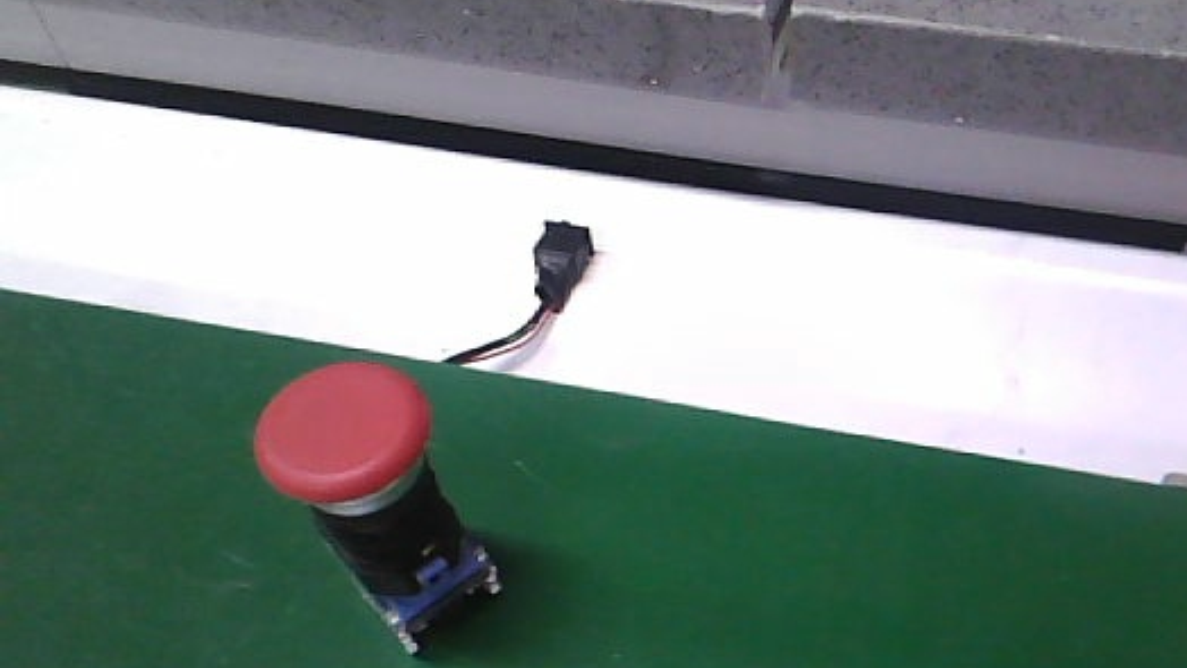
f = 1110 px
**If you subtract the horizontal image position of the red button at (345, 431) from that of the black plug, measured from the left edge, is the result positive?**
yes

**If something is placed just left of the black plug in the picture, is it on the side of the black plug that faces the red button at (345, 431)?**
yes

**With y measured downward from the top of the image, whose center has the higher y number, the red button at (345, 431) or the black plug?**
the red button

